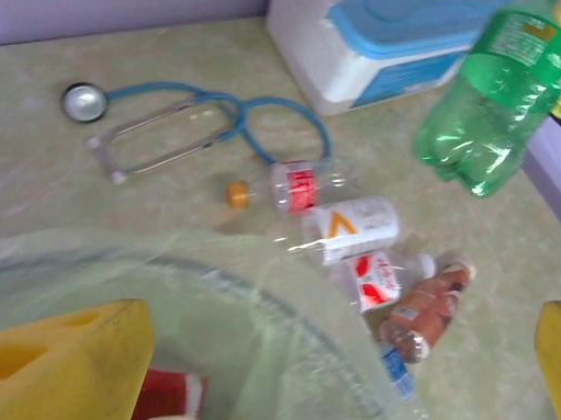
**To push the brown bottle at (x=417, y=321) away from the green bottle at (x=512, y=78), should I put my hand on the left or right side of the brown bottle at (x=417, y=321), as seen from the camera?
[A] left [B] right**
[B] right

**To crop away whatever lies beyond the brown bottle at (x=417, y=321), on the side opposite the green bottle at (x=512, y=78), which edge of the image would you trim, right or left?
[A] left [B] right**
[A] left

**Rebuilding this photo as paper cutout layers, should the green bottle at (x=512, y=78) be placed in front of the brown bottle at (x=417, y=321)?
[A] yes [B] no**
[A] yes

